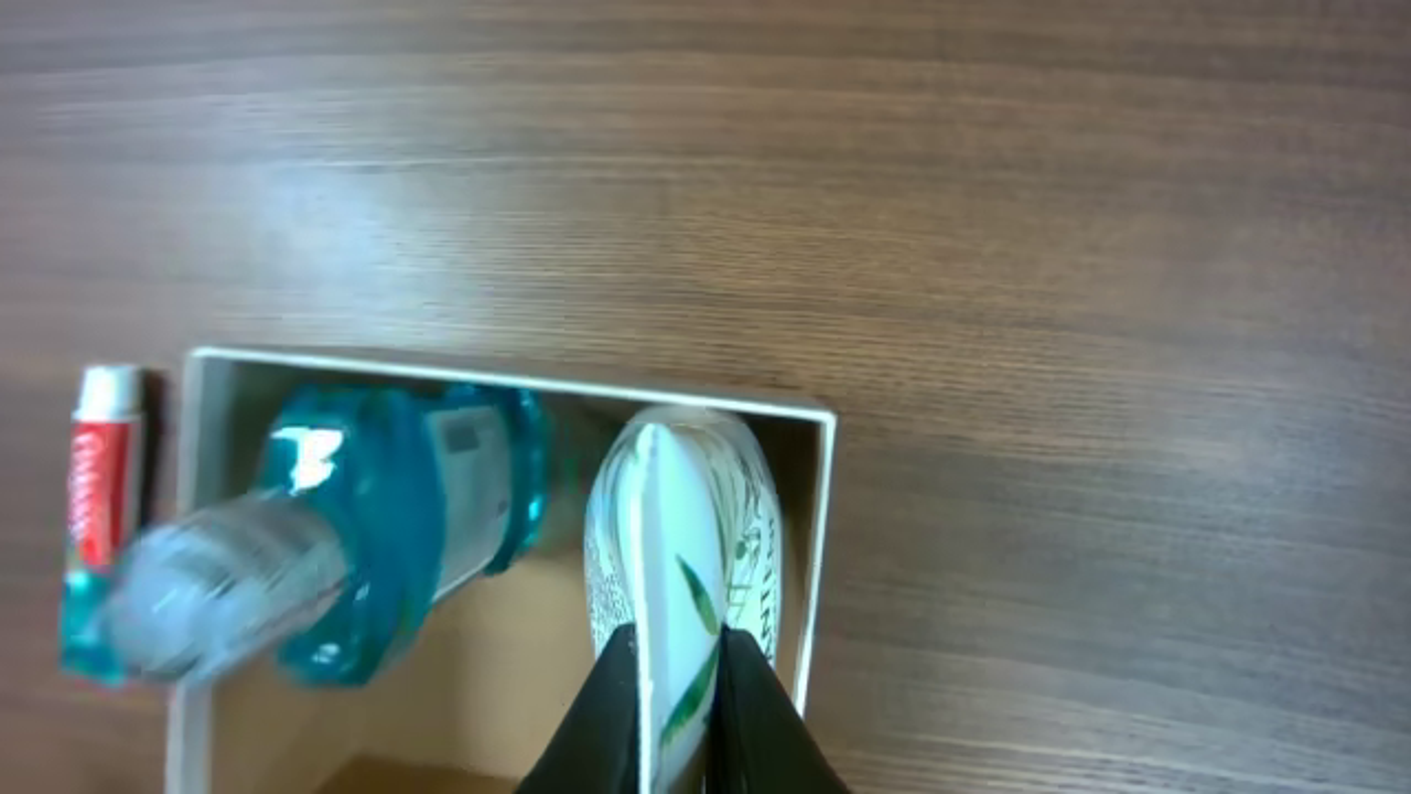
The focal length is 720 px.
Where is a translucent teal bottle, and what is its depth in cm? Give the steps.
Position in the image: (389, 510)
Edges: (265, 450), (413, 634)
Size in the image = √((413 − 265)² + (634 − 450)²) = 236 px
Physical size ≈ 6.1 cm
Depth = focal length × physical size / size in the image = 720 × 6.1 / 236 = 18.6 cm
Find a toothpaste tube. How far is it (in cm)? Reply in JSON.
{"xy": [104, 444], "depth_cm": 30.0}
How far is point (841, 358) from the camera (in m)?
0.290
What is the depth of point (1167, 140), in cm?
27.5
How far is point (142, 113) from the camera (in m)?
0.311
